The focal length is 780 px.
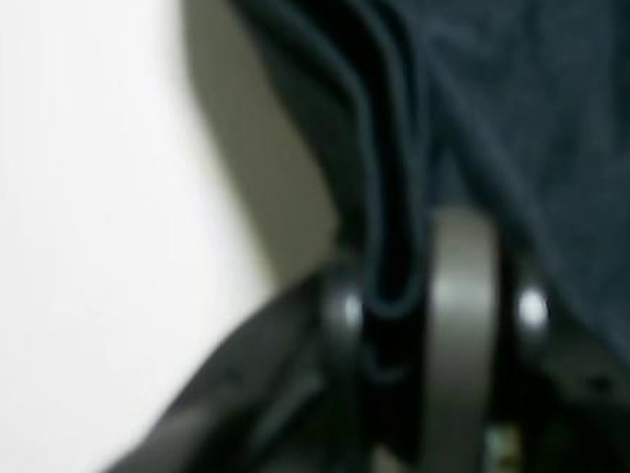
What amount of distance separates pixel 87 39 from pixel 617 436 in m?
0.131

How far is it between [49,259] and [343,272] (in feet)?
0.274

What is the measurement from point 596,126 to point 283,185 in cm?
6.5

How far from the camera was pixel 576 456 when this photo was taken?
0.257 ft

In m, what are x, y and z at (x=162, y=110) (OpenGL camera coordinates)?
(-0.030, 0.024, -0.164)

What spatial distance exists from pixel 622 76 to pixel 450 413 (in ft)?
0.312

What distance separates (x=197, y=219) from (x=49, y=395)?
0.047m

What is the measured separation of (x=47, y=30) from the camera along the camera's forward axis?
16.4 centimetres

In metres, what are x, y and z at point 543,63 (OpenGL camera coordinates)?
(0.046, 0.035, -0.157)

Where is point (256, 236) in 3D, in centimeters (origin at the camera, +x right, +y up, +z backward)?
(-1.1, 0.0, -16.3)

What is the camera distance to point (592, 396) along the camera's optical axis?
0.080m

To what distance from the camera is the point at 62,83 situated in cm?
16.4

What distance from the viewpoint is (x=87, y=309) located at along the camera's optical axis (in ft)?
0.537

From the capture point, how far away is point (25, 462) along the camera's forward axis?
0.164 m

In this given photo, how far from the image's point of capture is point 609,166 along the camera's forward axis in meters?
0.152

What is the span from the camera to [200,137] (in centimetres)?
16.4

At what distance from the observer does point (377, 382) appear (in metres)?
0.100

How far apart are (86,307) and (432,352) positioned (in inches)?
3.62
